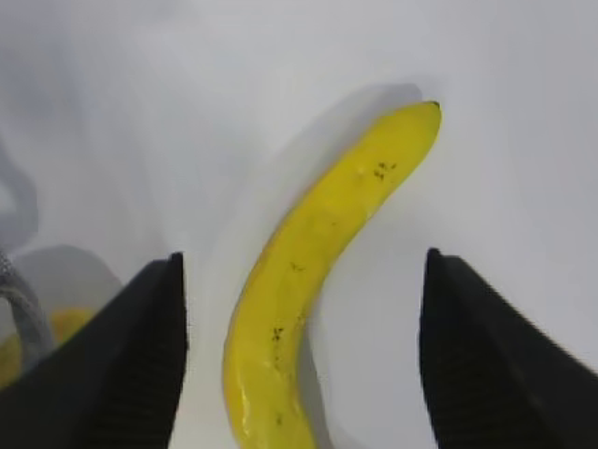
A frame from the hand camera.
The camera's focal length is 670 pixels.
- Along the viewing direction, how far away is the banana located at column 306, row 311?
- 0.327 meters
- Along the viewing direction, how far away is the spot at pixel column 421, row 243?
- 0.371 meters
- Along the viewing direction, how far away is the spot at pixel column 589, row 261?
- 0.379 meters
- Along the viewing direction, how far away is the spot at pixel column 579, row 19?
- 0.400 meters
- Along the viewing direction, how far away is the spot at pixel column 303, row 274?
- 0.323 meters
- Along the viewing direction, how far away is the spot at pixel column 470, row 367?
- 0.096 meters
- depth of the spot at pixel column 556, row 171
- 0.385 meters
